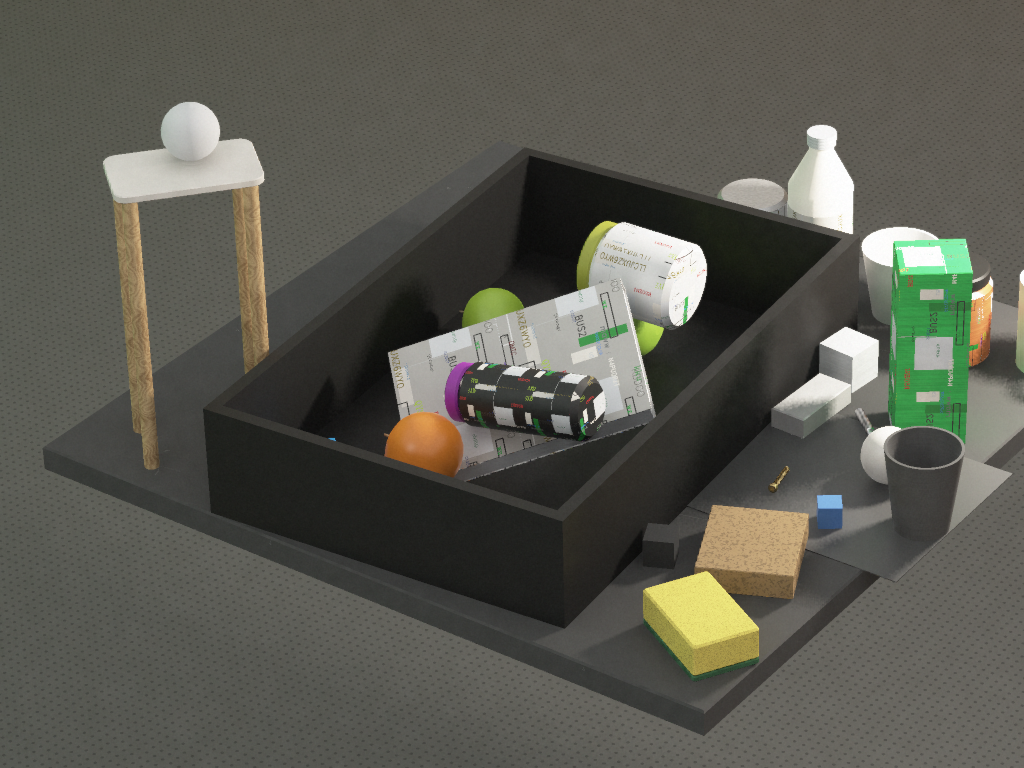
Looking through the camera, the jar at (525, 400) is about 3.8 m away.
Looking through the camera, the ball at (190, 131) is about 3.8 m away.
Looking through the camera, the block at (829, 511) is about 3.8 m away.
